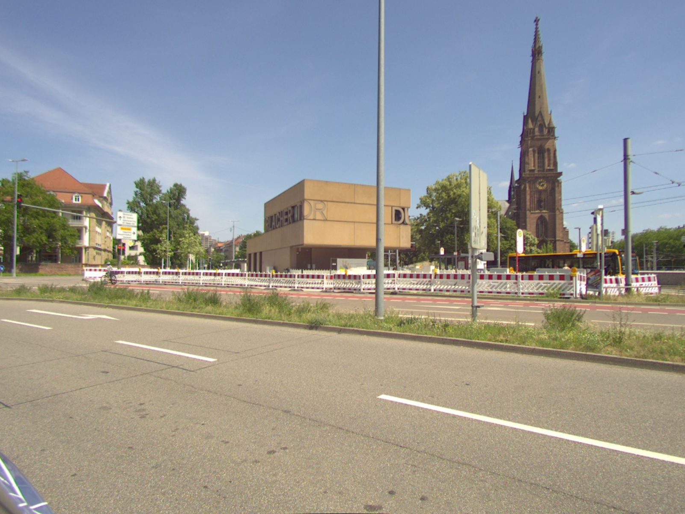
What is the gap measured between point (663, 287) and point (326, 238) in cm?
2016

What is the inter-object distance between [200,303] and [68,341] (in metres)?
5.78

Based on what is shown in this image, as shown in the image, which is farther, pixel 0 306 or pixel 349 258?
pixel 349 258

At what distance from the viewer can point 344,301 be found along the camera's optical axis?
1908 cm

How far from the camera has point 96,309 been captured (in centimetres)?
1449

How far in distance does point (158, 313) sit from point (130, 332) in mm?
2918

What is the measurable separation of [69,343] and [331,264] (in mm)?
27673

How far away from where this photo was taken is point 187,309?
43.9ft

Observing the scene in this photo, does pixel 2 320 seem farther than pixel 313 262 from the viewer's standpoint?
No

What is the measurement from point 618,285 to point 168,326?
62.9ft

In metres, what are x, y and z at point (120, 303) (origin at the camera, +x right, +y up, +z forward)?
(-7.83, -1.59, 15.10)

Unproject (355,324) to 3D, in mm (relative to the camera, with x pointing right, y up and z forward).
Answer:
(267, -1399, 9070)

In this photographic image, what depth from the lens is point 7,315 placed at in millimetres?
13068

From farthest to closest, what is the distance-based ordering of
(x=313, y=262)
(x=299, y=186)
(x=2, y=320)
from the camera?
(x=313, y=262) > (x=299, y=186) > (x=2, y=320)

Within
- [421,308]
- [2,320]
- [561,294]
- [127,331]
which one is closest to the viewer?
[127,331]

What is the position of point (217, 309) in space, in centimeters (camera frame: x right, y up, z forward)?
(-388, -159, 1324)

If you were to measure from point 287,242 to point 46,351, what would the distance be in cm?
2744

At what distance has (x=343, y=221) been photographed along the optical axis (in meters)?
32.2

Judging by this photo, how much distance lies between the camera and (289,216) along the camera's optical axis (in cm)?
3439

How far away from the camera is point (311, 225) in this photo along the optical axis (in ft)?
102

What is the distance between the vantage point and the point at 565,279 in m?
17.6

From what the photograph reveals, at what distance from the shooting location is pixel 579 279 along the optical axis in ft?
57.2

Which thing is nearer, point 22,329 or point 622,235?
point 22,329
